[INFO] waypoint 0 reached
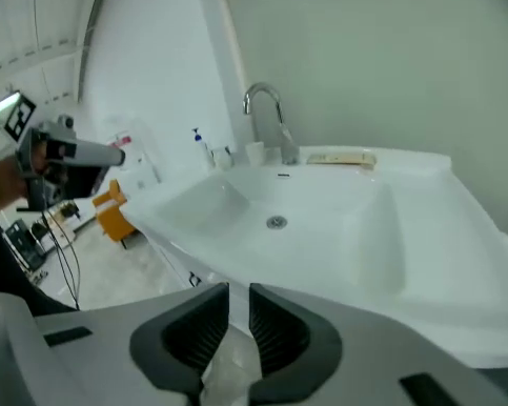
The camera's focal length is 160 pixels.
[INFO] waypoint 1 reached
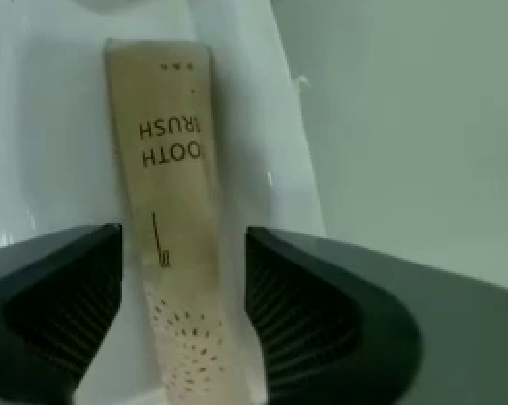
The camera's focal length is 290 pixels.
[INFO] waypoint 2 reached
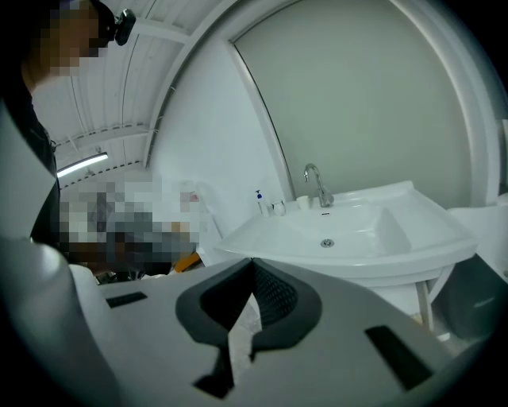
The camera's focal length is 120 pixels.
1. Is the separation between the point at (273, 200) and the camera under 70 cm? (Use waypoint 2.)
No
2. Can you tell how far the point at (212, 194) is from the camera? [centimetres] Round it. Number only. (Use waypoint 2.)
131
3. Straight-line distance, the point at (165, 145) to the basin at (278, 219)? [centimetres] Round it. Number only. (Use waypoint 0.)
98
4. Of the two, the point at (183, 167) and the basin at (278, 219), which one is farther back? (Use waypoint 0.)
point at (183, 167)
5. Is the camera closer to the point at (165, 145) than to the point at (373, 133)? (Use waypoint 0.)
No
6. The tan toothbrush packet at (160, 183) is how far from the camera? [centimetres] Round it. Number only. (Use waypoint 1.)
11
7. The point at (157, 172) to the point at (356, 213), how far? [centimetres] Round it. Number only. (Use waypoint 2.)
366
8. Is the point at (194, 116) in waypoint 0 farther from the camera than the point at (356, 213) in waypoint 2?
Yes
